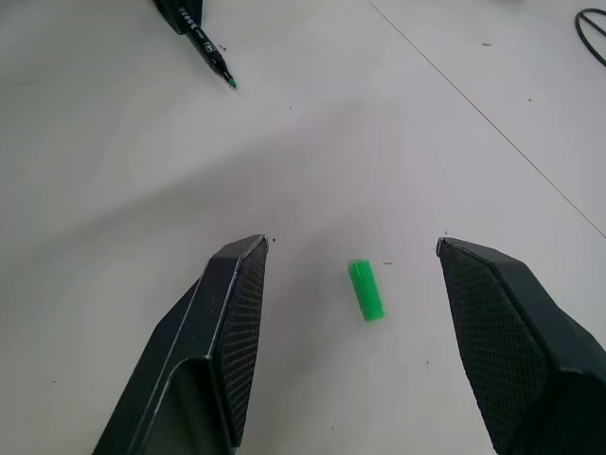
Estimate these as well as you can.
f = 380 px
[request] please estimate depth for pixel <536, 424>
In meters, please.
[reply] 0.060 meters
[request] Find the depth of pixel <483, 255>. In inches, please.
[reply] 3.1 inches
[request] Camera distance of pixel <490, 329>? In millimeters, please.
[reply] 73 millimeters
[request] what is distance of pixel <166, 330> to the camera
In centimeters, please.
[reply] 6.3 centimeters
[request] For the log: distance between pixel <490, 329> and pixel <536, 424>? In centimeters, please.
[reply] 1.7 centimeters
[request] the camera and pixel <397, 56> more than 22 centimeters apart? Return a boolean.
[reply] true
